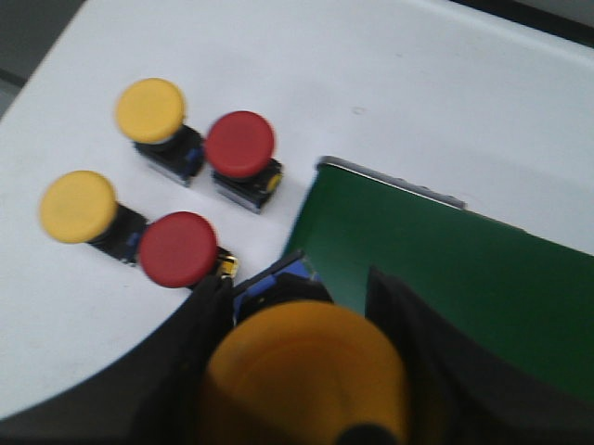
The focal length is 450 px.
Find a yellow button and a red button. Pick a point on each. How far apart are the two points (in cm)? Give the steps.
Yellow button: pixel (79, 206), depth ≈ 22.8 cm
Red button: pixel (178, 247), depth ≈ 22.2 cm
Difference in the image plane ≈ 5.5 cm
Depth difference = 22.8 - 22.2 = 0.6 cm
Straight-line distance = sqrt(difference in the image plane^2 + depth difference^2) = sqrt(5.5^2 + 0.6^2) = 5.5 cm
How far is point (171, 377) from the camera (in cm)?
7.5
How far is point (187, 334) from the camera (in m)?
0.089
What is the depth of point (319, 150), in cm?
32.0
